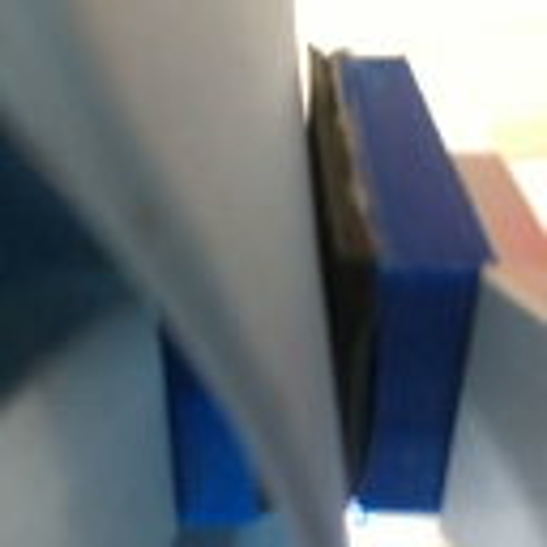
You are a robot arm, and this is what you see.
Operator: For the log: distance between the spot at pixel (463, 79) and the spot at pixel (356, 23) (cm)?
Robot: 7.9cm
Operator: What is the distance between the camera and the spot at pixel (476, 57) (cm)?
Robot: 35.6cm
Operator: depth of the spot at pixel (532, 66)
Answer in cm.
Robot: 35.8cm
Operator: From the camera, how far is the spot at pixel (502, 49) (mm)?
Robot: 354mm
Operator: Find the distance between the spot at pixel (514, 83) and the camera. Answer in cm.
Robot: 36.3cm
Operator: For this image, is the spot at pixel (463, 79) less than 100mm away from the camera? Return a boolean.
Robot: false
